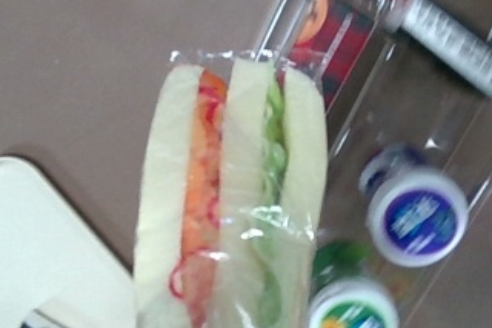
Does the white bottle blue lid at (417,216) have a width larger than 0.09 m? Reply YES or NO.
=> NO.
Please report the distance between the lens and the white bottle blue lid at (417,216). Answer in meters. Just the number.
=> 0.341
